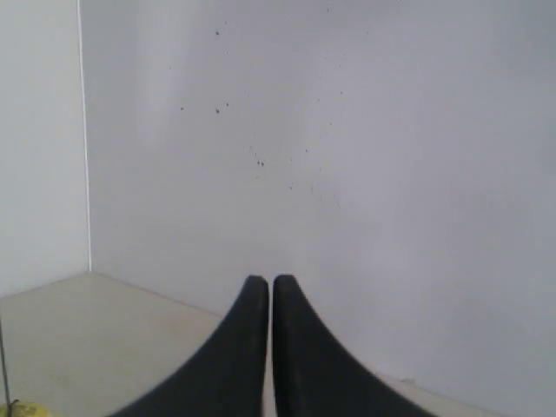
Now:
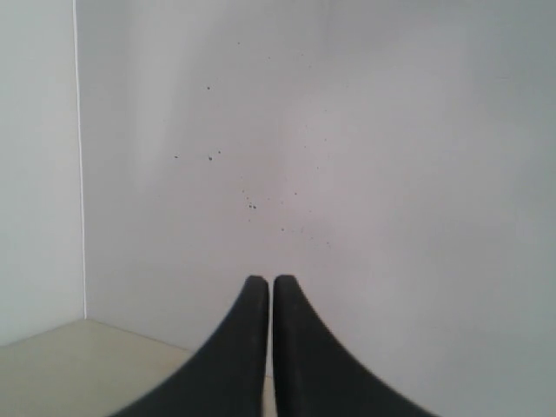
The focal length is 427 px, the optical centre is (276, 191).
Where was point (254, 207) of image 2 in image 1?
[262, 164]
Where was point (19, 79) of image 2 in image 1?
[18, 20]
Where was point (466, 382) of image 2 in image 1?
[475, 350]
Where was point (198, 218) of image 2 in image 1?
[204, 174]
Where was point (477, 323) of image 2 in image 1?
[491, 291]
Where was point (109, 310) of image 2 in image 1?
[113, 264]
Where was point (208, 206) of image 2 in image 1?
[215, 162]
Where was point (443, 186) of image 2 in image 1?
[466, 147]
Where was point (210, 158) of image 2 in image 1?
[217, 110]
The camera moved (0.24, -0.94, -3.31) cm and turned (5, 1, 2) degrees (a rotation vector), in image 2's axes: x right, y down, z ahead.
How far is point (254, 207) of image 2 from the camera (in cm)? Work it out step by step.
Match in image 1: (262, 164)
Lens distortion: small
With the camera's turn undone = (262, 164) rotated by (-5, -1, -2) degrees = (254, 202)
Shift in y = 202 − 207 = -5 px, too small to triangulate
Depth by eye ≈ 76.0 cm
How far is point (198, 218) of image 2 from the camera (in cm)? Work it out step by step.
Match in image 1: (204, 174)
Lens distortion: small
With the camera's turn undone = (204, 174) rotated by (-5, -1, -2) degrees = (196, 214)
Shift in y = 214 − 218 = -4 px, too small to triangulate
Depth by eye ≈ 82.1 cm
